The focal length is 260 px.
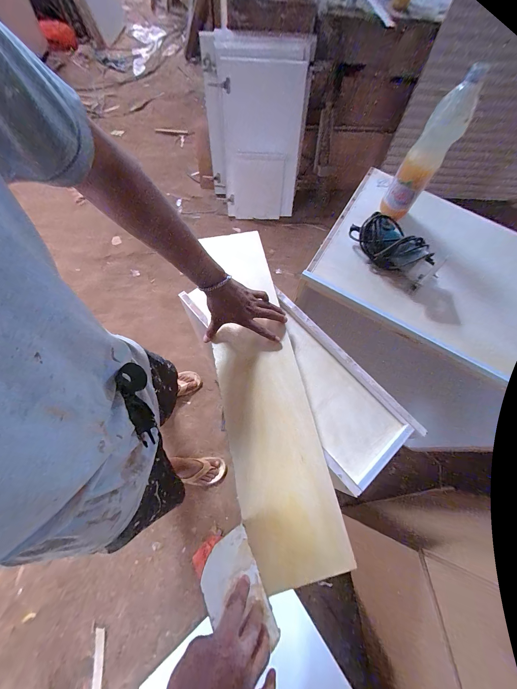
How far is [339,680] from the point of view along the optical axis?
0.779 meters

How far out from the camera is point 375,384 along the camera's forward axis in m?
0.570

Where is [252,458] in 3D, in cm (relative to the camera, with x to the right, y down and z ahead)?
(-1.2, 21.9, 50.1)

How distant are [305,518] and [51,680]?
1255mm

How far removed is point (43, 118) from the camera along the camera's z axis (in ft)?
0.714

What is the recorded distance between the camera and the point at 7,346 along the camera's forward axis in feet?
0.565

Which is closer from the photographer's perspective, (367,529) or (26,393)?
(26,393)

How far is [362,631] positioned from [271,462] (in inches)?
40.29

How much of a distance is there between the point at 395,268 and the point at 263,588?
2.435 ft

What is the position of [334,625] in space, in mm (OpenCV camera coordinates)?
(294, 1084, 1001)

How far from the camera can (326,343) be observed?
0.598 meters

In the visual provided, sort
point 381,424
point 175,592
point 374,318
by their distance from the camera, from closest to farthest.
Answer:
point 381,424, point 374,318, point 175,592

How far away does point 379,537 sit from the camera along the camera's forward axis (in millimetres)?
1091

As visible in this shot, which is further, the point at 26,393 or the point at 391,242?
the point at 391,242

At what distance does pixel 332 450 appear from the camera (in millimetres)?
557

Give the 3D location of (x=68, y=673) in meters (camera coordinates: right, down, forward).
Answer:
(-0.667, 1.153, 0.913)

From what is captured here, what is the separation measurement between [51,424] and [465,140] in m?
0.892

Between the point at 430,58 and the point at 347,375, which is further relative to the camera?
the point at 347,375

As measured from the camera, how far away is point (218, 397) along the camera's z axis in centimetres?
138.1

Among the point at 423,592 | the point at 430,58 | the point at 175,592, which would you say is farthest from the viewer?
the point at 175,592

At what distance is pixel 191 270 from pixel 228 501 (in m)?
1.115

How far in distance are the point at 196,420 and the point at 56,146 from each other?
1.226m

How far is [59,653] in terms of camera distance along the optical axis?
93.4cm
